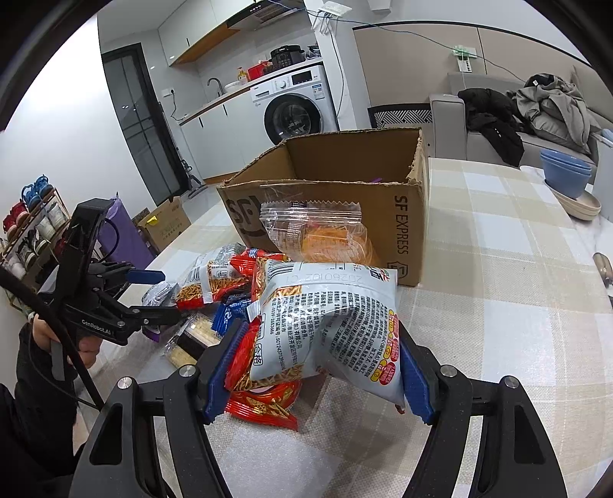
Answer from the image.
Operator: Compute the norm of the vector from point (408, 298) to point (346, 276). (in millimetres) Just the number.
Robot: 131
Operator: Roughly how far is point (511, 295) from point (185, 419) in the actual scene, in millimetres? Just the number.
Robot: 263
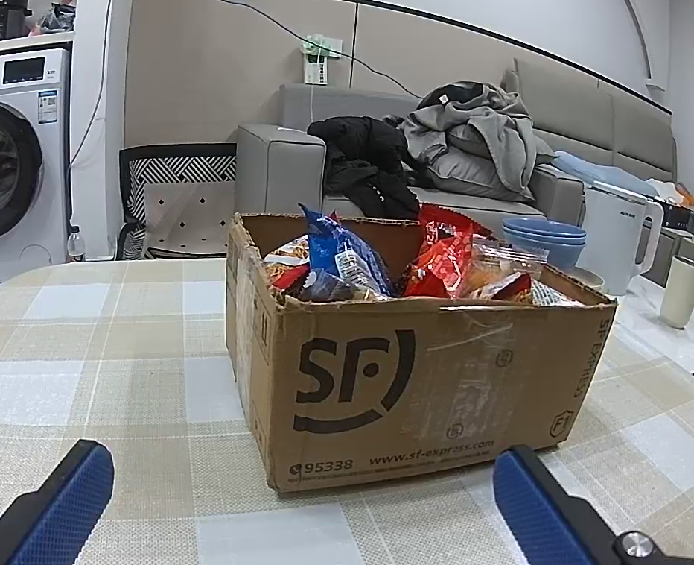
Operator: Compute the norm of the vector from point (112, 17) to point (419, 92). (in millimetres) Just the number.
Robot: 1831
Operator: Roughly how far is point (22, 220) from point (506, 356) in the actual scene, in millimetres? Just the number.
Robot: 1962
